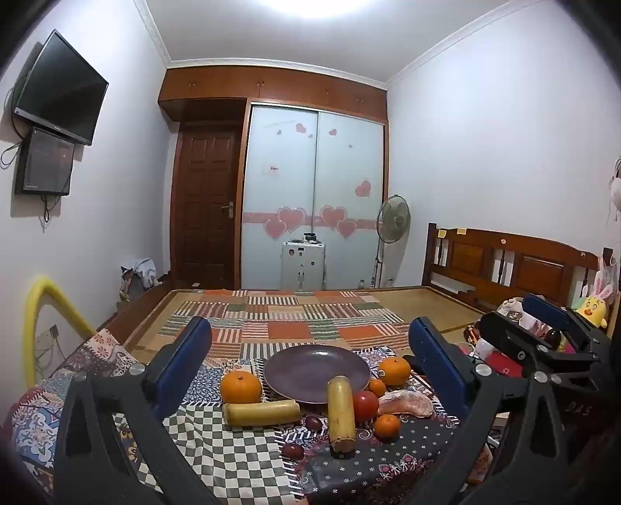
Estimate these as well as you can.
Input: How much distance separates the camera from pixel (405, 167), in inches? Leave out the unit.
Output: 83.8
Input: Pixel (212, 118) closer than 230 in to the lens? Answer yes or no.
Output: yes
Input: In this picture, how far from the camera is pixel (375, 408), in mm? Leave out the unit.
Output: 285
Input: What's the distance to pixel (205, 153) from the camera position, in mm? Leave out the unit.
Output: 2564
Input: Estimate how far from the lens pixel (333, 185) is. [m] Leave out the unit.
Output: 2.351
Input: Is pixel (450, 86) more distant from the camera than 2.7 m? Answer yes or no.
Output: no
